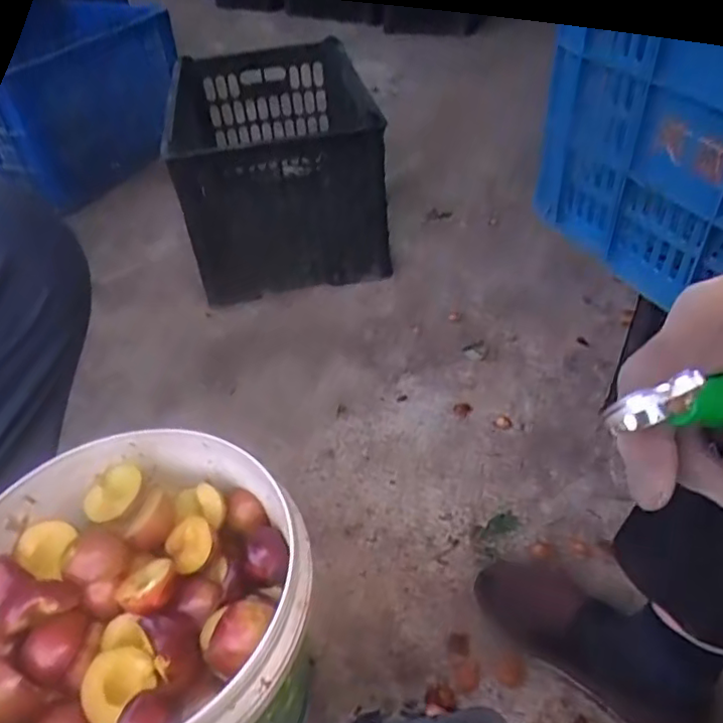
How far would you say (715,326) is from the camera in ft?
0.744

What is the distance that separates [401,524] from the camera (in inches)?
29.99

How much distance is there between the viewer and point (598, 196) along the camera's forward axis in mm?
606

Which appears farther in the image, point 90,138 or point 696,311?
point 90,138

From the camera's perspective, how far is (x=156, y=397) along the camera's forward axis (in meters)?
0.921

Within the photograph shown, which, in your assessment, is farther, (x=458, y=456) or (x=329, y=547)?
(x=458, y=456)

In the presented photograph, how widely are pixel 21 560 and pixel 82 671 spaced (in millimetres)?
103

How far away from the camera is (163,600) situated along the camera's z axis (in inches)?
17.43

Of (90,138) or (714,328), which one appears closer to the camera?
(714,328)

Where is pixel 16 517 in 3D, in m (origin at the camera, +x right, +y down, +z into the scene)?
(-0.282, 0.127, 0.500)

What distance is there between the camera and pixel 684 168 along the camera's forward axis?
0.527 m

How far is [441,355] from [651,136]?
1.700 ft

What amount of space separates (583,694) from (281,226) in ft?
2.585

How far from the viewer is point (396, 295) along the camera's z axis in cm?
113.4

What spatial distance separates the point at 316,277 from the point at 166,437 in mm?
615

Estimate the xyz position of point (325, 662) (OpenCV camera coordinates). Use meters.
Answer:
(-0.036, 0.307, 0.624)

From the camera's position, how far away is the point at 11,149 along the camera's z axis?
120.1 cm

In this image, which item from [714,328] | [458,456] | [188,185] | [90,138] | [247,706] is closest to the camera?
[714,328]

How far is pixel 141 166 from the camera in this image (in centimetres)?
134.0

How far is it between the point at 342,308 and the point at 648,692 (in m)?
0.740

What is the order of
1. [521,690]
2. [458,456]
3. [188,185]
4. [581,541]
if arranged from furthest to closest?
1. [188,185]
2. [458,456]
3. [581,541]
4. [521,690]

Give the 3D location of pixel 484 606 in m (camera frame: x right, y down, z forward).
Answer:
(0.137, 0.271, 0.677)

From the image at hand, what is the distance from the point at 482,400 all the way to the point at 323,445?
24.6 cm
